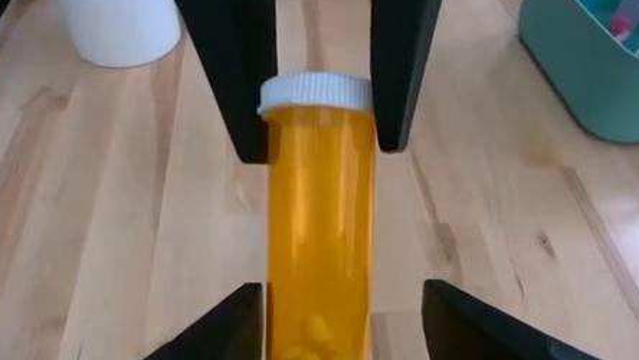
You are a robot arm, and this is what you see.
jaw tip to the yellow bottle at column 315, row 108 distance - 2 in
